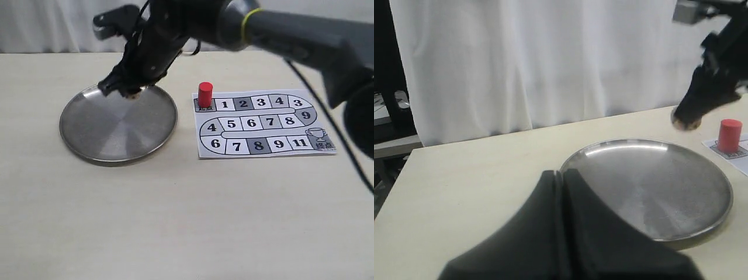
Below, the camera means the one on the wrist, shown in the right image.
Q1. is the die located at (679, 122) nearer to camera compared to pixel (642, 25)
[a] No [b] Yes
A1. [b] Yes

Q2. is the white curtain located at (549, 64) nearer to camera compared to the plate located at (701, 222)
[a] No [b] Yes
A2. [a] No

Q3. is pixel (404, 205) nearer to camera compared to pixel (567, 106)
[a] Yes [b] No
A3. [a] Yes

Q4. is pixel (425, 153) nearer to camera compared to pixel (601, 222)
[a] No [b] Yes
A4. [a] No

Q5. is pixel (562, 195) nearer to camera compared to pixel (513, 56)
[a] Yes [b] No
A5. [a] Yes

